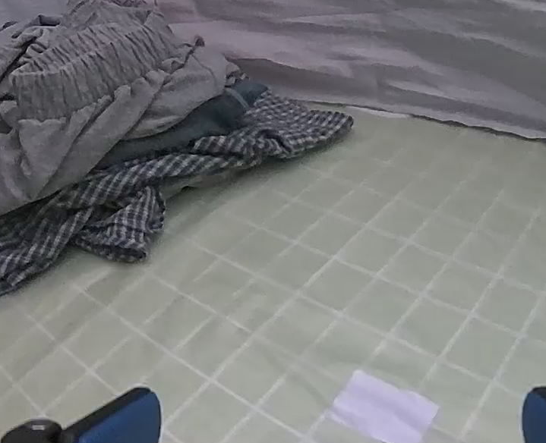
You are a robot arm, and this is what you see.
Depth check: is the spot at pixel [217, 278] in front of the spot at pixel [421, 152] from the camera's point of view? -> yes
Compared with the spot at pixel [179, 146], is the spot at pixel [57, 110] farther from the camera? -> no
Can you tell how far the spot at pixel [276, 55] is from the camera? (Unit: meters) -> Around 0.638 m.
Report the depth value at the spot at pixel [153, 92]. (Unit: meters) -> Roughly 0.465 m from the viewpoint.
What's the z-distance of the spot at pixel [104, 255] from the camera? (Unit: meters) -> Depth: 0.457 m.
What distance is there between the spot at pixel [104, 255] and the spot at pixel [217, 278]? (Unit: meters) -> Approximately 0.106 m.
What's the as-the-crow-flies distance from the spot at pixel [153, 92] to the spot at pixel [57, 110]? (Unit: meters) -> roughly 0.085 m
